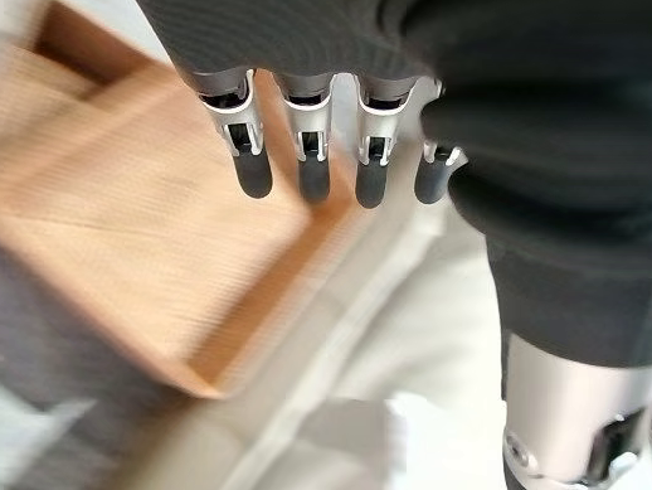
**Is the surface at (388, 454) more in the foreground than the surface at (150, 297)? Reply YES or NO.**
YES

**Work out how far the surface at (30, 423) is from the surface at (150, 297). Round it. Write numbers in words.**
Twenty-three centimetres

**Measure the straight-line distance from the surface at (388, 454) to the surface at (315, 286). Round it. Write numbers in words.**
Twenty-three centimetres

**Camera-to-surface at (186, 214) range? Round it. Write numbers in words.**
Fifty-two centimetres

